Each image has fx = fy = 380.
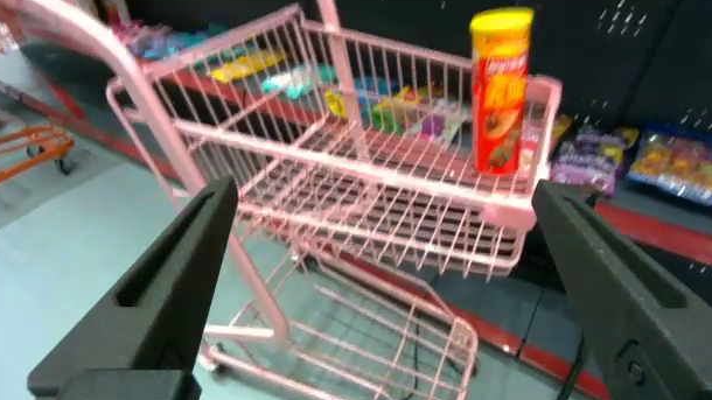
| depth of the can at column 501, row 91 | 47.0 centimetres |
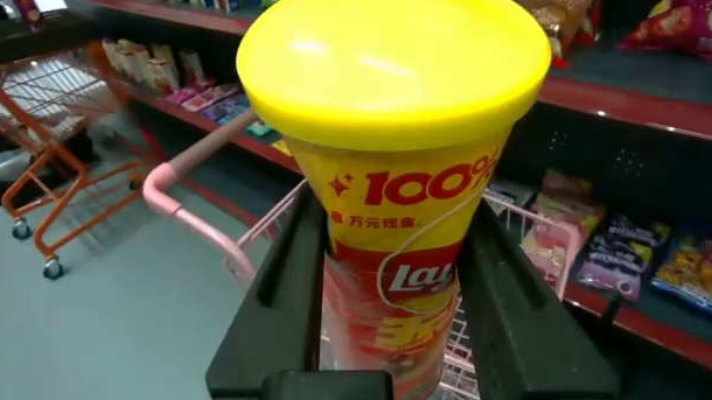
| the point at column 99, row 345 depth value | 142.6 centimetres |
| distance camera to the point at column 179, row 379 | 128.5 centimetres |
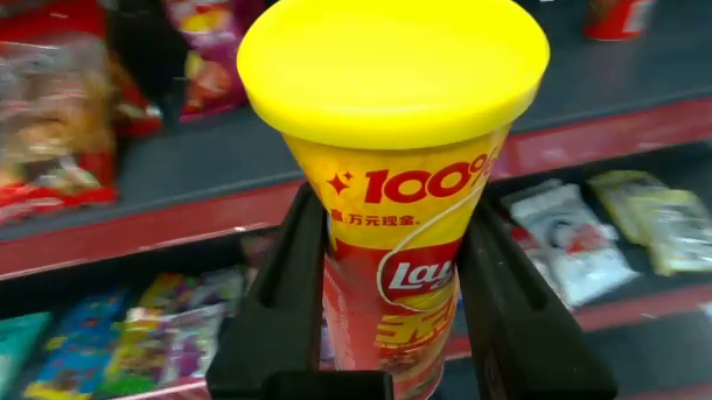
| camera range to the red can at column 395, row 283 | 10.3 centimetres |
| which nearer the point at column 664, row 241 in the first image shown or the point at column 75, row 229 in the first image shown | the point at column 664, row 241 in the first image shown |
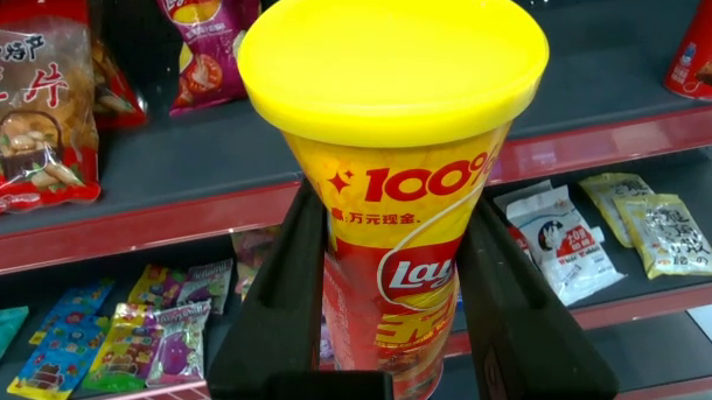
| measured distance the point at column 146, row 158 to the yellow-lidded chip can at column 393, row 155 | 44.1 centimetres |
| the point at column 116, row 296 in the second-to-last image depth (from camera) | 84.3 centimetres |
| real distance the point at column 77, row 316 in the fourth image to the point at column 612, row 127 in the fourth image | 99.3 centimetres |
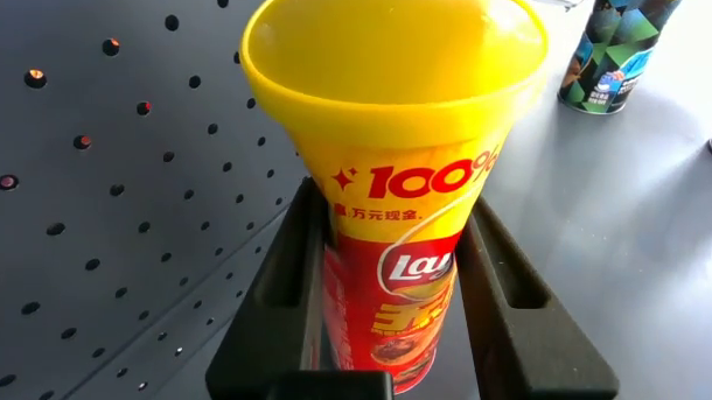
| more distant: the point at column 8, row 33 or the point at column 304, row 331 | the point at column 8, row 33 |
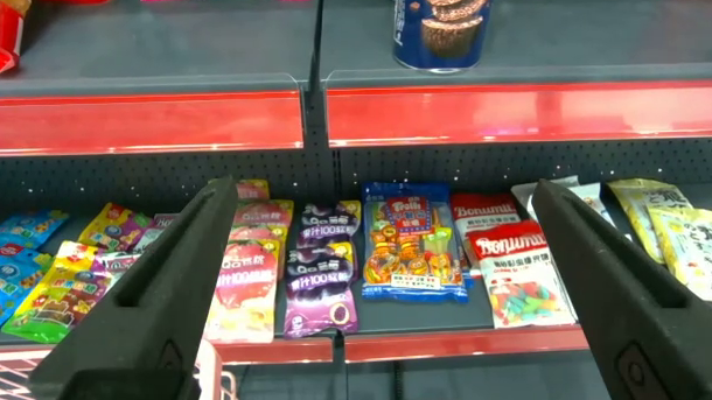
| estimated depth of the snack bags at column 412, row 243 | 62.8 centimetres |
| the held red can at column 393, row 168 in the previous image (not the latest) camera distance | 6.9 centimetres |
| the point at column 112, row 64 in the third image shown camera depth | 49.2 centimetres |
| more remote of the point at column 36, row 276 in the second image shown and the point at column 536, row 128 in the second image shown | the point at column 36, row 276 in the second image shown |
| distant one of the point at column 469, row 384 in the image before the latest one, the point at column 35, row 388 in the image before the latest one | the point at column 469, row 384 in the image before the latest one |
